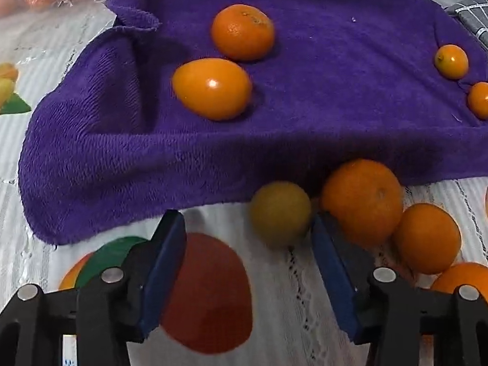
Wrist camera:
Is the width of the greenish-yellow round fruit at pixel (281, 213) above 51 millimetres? nope
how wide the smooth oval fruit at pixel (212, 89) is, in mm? I'd put it at 41 millimetres.
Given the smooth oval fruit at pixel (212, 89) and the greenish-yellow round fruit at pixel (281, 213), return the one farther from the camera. Probably the smooth oval fruit.
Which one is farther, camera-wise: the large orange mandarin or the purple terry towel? The farther one is the purple terry towel.
